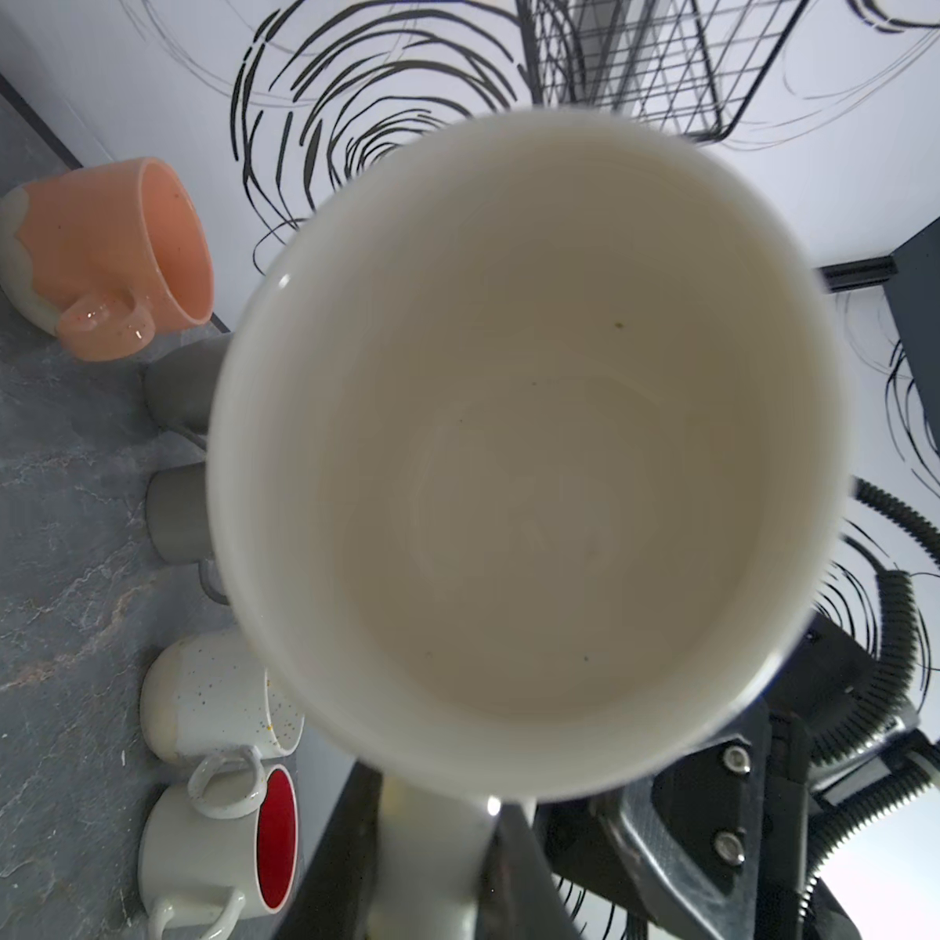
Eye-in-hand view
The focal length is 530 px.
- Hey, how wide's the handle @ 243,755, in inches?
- 2.1 in
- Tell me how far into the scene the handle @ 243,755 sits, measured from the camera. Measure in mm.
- 354 mm
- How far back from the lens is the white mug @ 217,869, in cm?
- 33.0 cm
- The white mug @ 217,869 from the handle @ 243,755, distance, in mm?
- 61 mm
